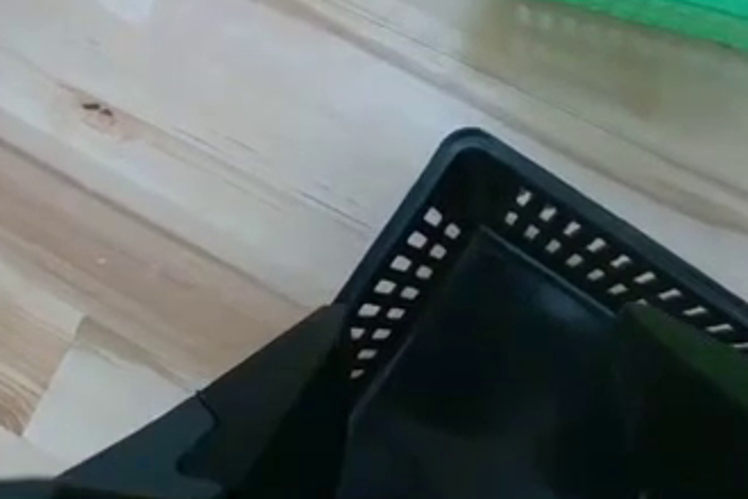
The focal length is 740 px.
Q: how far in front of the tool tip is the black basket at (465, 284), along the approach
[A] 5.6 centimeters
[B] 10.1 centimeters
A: B
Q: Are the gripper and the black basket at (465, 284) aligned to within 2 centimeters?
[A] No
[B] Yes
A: A
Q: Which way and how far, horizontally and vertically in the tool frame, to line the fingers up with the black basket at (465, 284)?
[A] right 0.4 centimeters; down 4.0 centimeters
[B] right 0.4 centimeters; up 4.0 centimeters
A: A
